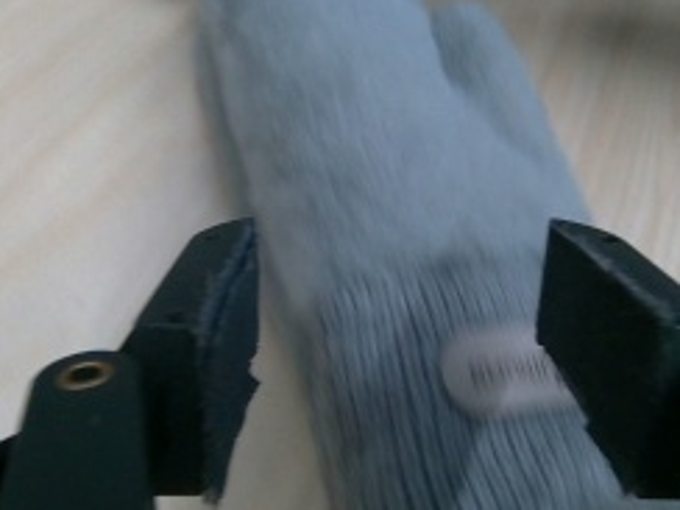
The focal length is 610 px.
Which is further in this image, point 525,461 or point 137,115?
point 137,115

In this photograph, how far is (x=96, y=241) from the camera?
203mm

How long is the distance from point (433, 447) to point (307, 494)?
63 mm

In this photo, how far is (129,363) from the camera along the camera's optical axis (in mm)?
70

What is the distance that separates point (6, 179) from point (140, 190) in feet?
0.148

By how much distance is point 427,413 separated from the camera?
0.130 meters

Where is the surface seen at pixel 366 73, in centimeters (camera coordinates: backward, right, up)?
(-17.5, 0.8, 5.3)

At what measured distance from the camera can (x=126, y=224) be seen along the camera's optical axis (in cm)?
20.8

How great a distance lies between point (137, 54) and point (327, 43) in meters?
0.108

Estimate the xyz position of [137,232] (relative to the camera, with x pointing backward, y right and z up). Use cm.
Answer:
(-20.7, -6.9, 0.8)

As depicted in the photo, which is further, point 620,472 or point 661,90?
point 661,90

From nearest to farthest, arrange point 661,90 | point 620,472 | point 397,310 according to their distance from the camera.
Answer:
point 620,472 < point 397,310 < point 661,90

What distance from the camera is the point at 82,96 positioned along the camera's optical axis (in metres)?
0.233

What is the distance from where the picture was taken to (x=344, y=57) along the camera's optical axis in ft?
0.580

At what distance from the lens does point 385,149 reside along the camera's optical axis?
0.544ft

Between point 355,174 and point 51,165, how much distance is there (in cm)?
12.0

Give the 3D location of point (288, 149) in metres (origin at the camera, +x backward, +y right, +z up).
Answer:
(-0.171, -0.015, 0.030)

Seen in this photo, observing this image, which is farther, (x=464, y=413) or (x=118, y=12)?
(x=118, y=12)

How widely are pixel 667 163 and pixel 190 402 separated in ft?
0.845

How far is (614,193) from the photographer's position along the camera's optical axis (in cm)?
24.9

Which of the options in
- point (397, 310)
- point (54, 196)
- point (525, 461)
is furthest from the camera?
point (54, 196)

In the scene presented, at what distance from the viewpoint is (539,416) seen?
0.130 metres

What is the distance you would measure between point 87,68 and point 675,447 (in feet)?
0.788
